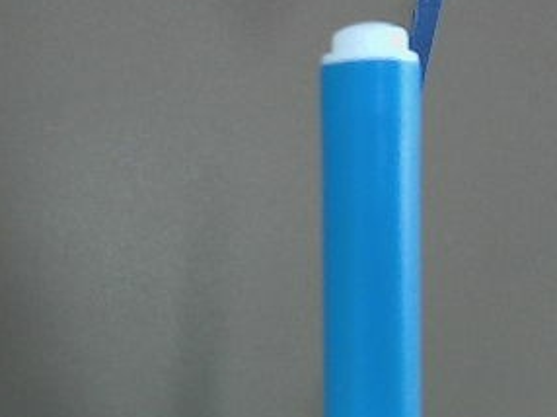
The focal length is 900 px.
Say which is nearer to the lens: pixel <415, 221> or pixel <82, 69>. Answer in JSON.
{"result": "pixel <415, 221>"}
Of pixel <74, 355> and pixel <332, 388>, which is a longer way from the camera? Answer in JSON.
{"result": "pixel <74, 355>"}
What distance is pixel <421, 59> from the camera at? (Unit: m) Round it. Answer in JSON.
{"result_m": 0.33}
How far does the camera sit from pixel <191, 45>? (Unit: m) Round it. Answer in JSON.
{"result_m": 0.31}
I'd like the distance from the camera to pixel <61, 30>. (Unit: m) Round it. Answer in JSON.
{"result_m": 0.30}
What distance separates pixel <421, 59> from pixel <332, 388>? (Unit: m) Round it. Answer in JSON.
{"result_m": 0.21}
